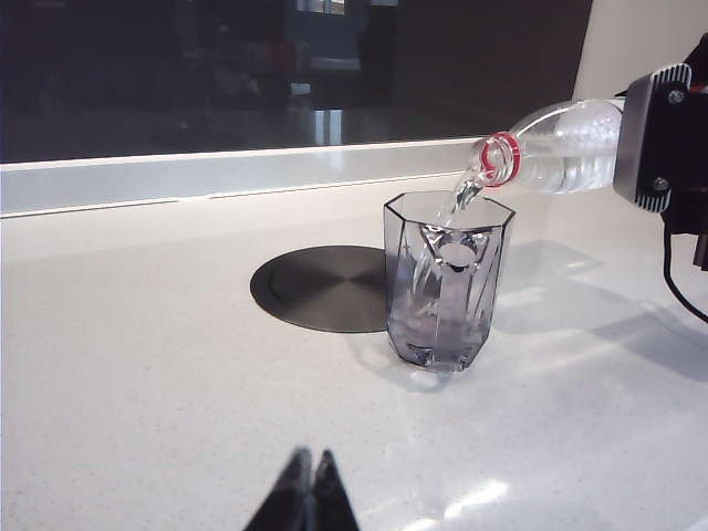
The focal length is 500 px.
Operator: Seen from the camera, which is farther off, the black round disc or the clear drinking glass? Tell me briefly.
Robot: The black round disc, by depth.
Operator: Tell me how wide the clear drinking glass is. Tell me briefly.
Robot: roughly 70 mm
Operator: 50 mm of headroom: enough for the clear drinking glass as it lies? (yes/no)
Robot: No
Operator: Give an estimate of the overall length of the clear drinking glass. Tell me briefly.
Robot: About 120 mm.
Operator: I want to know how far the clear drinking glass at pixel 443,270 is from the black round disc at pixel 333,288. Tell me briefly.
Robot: Approximately 157 mm.
